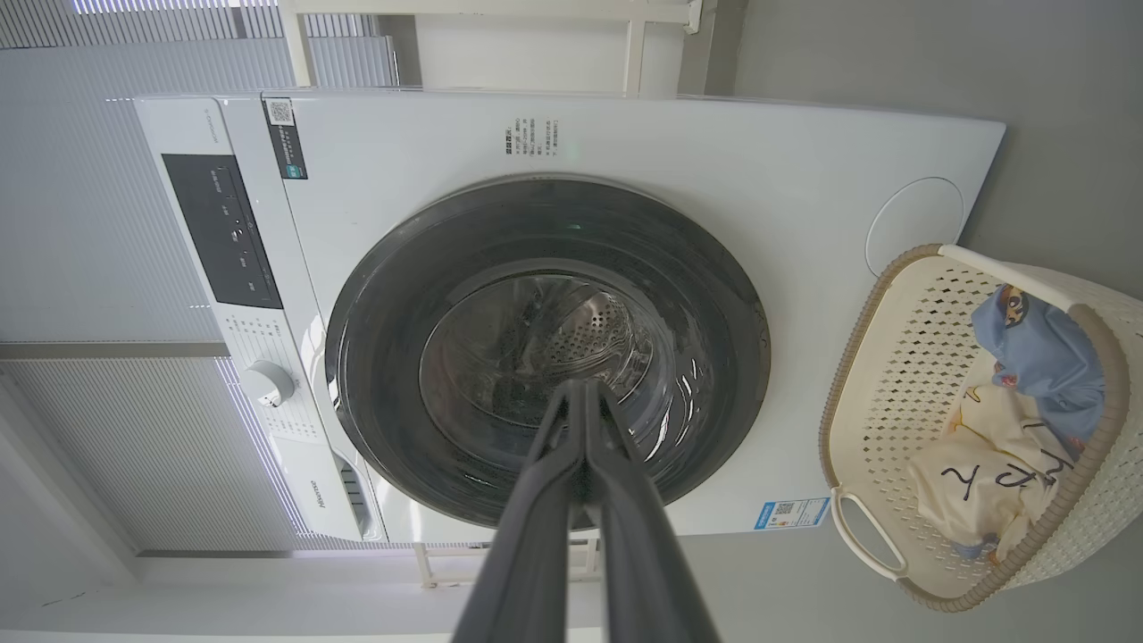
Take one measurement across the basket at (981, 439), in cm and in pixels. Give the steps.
Real size ≈ 25.1 cm
Edges: (981, 255), (981, 602)
Size in pixels = 602 − 255 = 347 px
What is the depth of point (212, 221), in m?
0.40
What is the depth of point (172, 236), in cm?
110.1
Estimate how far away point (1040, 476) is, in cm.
33.2
